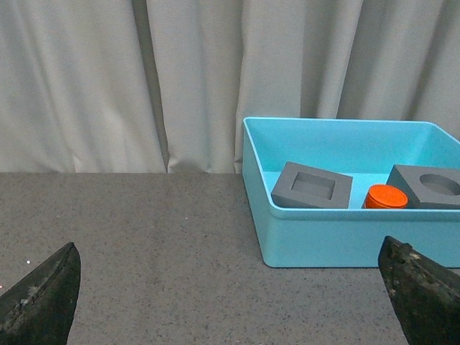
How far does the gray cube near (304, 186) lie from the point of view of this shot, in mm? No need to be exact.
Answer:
469 mm
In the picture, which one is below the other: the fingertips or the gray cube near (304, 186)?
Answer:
The fingertips
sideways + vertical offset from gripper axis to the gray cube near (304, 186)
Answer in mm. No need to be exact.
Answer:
Right: 139 mm, down: 170 mm
